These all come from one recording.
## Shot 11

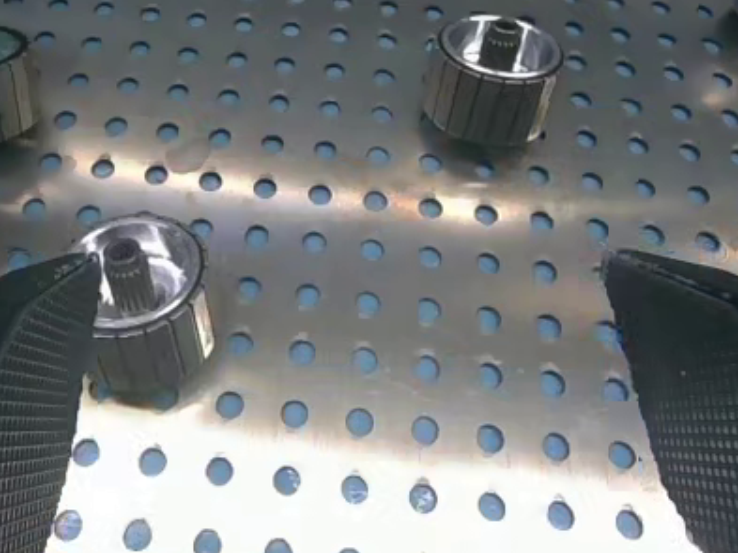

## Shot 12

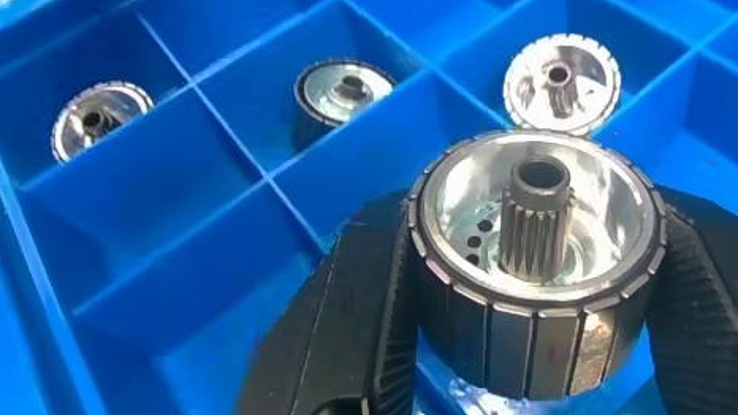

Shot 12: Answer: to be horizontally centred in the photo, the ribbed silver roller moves left.
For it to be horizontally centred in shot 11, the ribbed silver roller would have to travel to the left.
